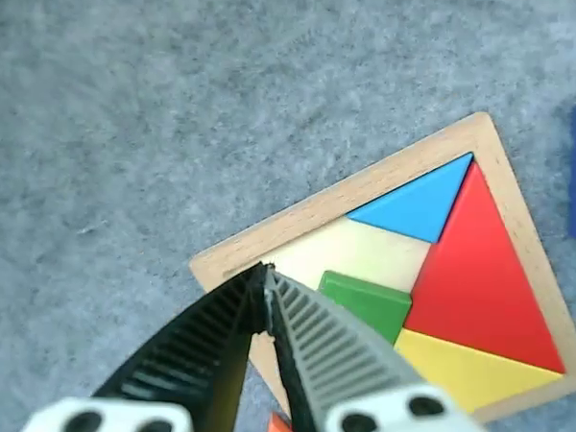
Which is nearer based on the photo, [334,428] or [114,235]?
[334,428]

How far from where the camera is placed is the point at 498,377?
0.573 feet

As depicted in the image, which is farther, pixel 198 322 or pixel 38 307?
pixel 38 307

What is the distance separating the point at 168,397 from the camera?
0.081 meters

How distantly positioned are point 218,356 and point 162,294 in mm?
97

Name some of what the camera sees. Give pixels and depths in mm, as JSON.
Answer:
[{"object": "tray", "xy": [338, 198], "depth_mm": 156}]

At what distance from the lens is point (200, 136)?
0.161 meters

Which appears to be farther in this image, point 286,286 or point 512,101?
point 512,101

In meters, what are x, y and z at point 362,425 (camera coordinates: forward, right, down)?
(0.074, 0.013, 0.036)

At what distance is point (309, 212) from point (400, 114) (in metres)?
0.048

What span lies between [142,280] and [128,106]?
0.233 ft

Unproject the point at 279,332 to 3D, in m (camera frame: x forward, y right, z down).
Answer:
(0.106, -0.002, 0.029)

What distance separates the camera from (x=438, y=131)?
15.5cm

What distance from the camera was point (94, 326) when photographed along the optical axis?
19.0 cm

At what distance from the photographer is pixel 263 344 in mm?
179

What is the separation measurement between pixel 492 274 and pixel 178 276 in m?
0.122

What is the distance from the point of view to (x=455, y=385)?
0.177m

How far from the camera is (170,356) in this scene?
9.1 centimetres
